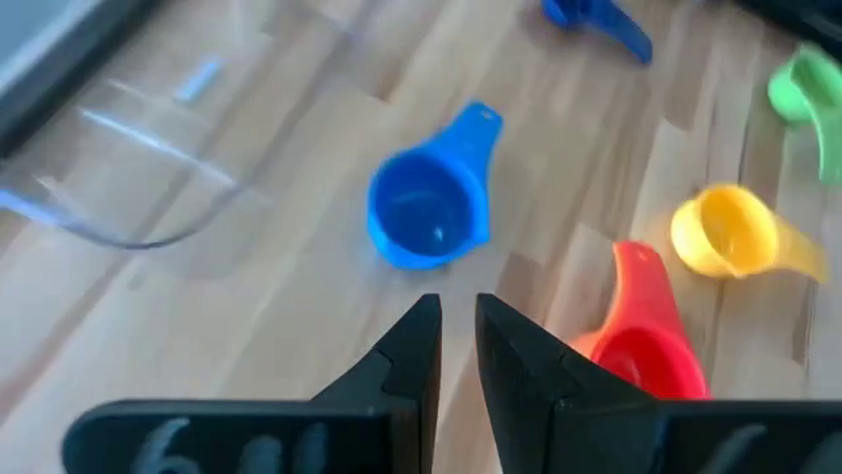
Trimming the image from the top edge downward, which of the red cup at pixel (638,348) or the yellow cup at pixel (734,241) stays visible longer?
The red cup.

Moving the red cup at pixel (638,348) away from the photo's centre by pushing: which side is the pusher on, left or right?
Left.

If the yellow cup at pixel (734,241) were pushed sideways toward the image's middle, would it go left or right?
Left.

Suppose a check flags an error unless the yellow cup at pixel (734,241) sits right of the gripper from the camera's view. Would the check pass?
Yes.

